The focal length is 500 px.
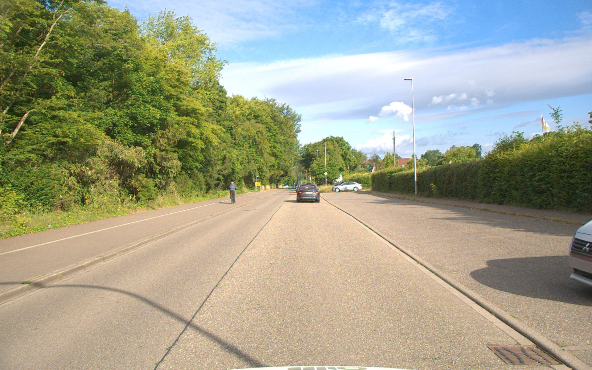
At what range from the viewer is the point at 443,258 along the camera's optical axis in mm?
9918

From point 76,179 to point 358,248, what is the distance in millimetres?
15708

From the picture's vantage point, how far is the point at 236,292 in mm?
6967

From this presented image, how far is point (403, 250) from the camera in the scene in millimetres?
11401

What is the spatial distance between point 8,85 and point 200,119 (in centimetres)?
2590

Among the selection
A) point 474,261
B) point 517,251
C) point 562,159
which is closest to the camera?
point 474,261

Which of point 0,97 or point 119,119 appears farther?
point 119,119

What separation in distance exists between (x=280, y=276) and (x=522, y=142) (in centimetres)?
1830

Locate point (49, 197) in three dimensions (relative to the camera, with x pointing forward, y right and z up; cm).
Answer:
(1926, -973, -57)

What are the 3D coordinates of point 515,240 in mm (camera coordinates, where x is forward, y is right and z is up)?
(11827, 5107, -1312)

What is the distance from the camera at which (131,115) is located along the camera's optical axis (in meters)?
29.2

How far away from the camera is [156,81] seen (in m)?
31.0

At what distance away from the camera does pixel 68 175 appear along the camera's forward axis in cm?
2215

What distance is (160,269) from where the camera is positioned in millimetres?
9217

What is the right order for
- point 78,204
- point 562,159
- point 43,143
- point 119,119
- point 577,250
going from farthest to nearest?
point 119,119 → point 78,204 → point 43,143 → point 562,159 → point 577,250

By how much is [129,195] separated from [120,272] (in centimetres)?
2542

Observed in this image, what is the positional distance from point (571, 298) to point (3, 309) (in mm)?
7398

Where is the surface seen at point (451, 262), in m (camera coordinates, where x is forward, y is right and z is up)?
(9.42, 2.85, -1.45)

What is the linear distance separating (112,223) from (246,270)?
1329 centimetres

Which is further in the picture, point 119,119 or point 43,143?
point 119,119

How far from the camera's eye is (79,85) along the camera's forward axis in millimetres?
29226

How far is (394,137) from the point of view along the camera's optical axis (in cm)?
7284

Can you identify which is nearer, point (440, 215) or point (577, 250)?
point (577, 250)
